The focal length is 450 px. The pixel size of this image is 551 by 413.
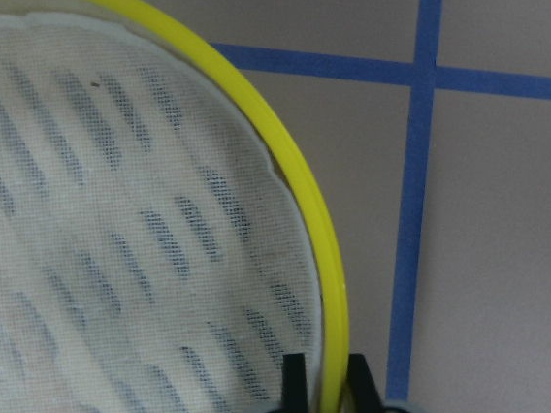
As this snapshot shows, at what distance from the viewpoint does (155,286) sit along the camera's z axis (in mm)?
189

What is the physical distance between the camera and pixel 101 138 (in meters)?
0.187

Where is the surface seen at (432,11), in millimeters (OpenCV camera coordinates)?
(68, -85, 193)

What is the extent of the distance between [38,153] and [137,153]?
4.0cm

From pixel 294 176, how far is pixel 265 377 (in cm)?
8.5

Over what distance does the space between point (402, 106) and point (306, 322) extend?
0.332ft

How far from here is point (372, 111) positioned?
194 millimetres

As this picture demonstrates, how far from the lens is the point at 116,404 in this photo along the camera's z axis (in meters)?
0.187

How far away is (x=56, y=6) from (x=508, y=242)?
0.206 meters

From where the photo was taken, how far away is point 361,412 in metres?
0.121

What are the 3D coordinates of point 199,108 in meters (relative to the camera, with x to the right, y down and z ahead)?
(-0.030, -0.040, 0.182)

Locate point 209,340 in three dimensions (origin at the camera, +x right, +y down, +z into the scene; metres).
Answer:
(-0.028, 0.056, 0.188)

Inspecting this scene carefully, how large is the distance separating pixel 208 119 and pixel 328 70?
57 mm

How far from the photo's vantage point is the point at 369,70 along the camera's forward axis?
194 millimetres

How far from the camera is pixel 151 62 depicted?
17.8cm

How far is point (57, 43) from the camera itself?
179mm

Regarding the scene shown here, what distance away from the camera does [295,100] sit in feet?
0.637

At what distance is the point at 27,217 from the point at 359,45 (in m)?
0.157
